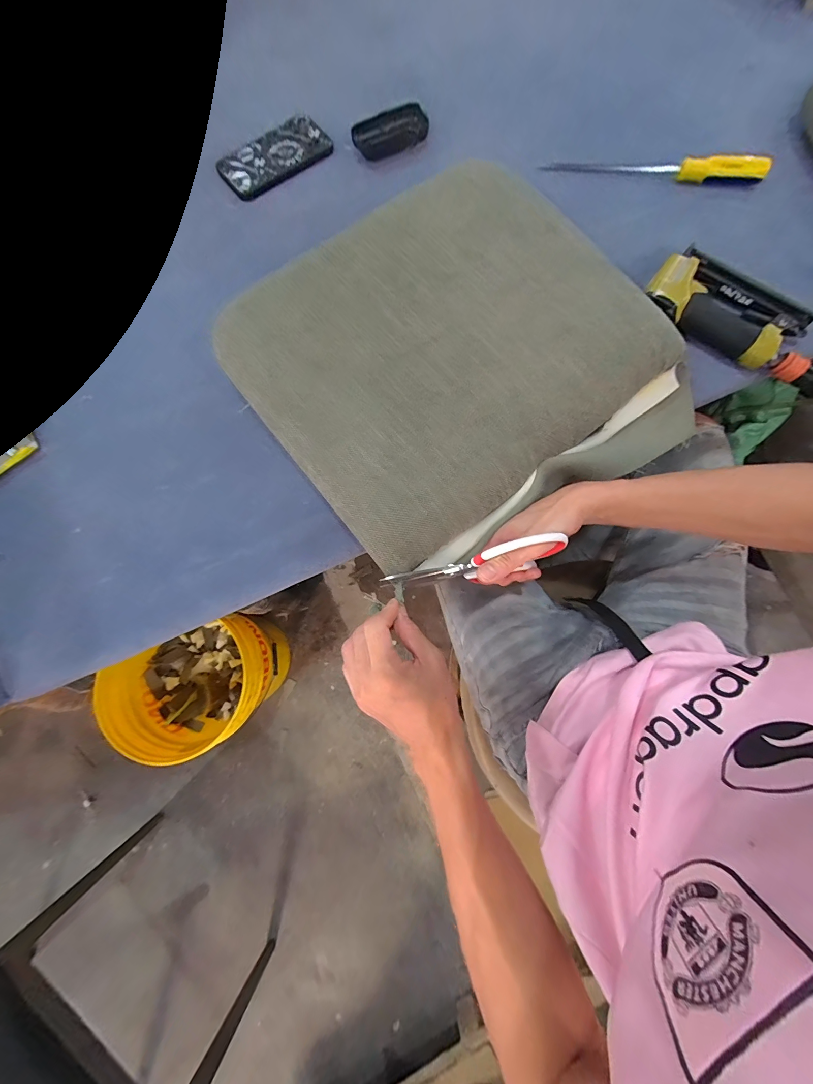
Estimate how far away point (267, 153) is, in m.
0.513
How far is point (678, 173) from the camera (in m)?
0.500
